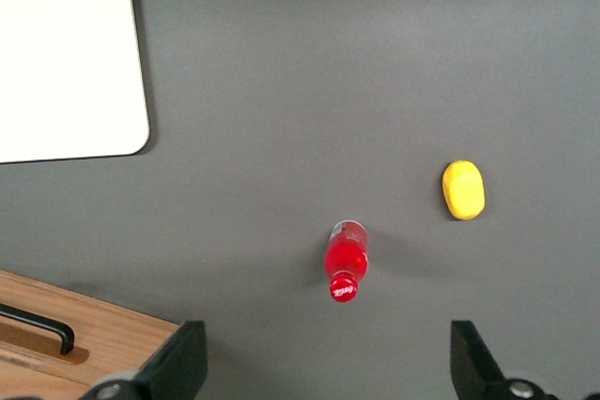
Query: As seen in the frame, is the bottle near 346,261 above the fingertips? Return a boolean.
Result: True
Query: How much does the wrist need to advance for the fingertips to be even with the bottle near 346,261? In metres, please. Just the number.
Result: 0.304
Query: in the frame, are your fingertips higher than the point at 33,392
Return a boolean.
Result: True
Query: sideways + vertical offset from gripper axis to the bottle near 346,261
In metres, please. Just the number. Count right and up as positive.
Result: [0.004, -0.071]
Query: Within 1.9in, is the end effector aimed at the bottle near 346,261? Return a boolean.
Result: False
